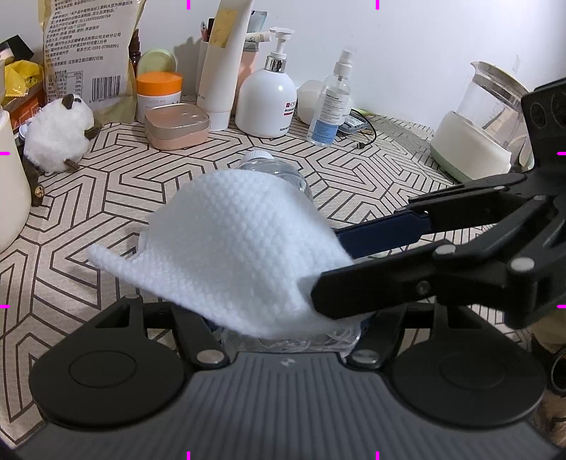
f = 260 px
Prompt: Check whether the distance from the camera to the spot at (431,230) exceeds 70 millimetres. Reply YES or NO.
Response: YES

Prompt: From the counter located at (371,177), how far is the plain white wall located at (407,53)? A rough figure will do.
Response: 403 millimetres

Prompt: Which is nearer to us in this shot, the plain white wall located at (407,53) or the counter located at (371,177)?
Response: the counter

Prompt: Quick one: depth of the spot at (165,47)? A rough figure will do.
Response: 331 millimetres

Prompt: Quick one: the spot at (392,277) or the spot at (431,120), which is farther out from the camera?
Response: the spot at (431,120)

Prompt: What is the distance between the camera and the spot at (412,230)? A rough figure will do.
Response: 132 millimetres

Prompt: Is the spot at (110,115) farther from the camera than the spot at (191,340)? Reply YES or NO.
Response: YES

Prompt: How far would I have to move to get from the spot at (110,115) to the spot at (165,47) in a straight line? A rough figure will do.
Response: 167 millimetres

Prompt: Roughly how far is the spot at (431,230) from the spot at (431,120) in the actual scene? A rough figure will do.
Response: 678 millimetres

